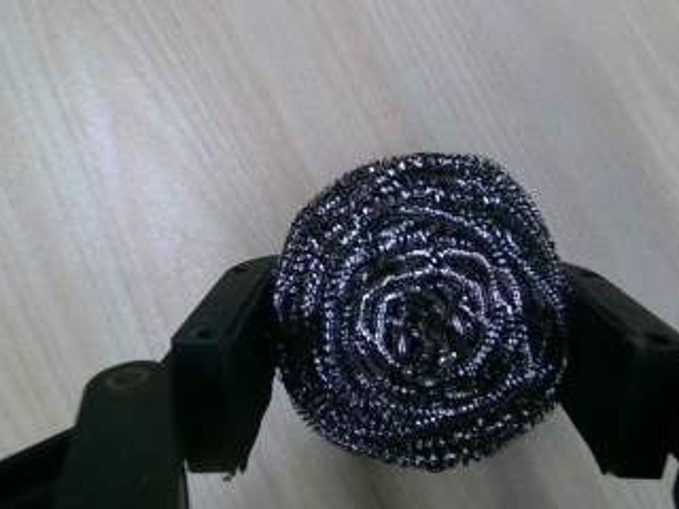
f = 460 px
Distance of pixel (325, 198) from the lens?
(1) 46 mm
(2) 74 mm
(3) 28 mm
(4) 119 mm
2
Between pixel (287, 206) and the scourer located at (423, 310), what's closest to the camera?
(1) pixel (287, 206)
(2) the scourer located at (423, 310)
2
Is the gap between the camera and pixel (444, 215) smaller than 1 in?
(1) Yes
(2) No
2
